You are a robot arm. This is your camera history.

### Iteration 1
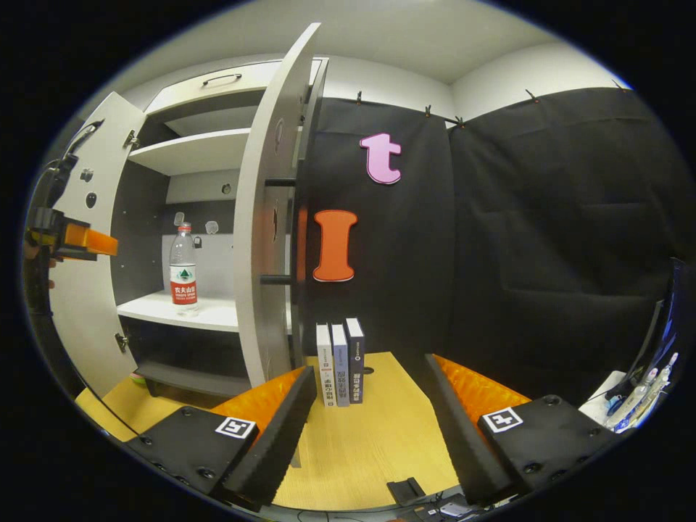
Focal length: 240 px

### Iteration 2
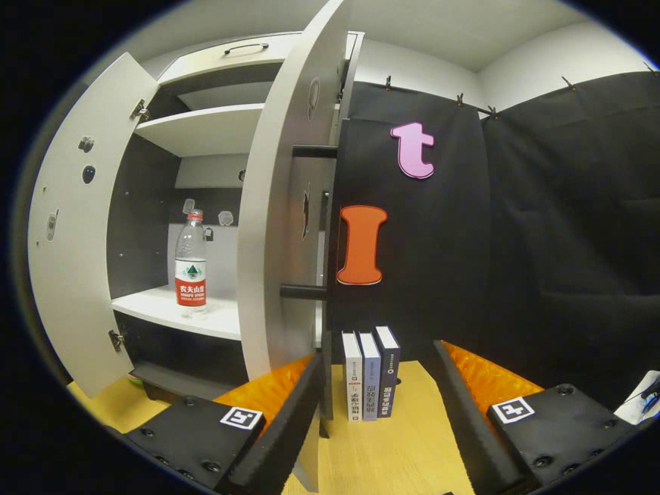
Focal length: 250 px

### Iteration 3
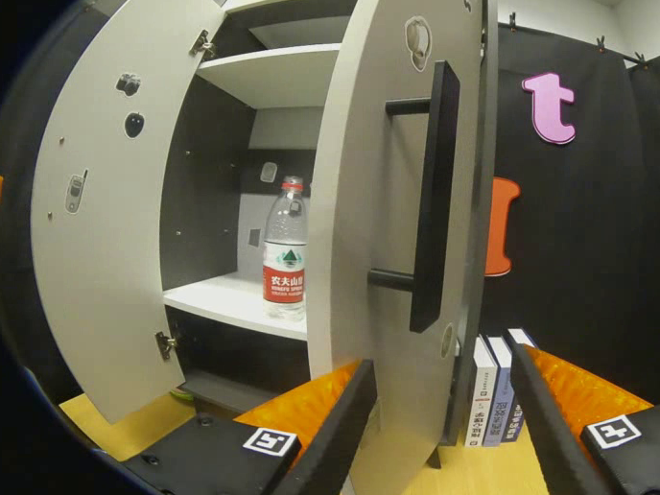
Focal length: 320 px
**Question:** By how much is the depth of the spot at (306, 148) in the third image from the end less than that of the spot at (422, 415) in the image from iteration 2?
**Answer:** 0.107 m

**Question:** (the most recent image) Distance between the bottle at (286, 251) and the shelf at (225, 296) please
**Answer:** 0.179 m

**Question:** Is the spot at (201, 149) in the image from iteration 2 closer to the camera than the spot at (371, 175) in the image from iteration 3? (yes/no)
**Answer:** No

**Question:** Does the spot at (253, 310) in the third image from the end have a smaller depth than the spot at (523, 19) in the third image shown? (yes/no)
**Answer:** Yes

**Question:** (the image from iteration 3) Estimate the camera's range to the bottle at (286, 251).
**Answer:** 0.397 m

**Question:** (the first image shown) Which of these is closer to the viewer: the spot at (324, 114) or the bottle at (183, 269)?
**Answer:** The bottle at (183, 269)

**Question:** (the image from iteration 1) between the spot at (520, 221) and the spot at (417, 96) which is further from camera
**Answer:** The spot at (417, 96)

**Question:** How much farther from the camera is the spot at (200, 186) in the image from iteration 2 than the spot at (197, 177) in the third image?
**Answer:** 0.085 m

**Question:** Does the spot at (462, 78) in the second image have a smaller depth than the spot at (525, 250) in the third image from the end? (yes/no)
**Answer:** No

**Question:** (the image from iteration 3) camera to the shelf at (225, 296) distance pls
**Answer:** 0.493 m

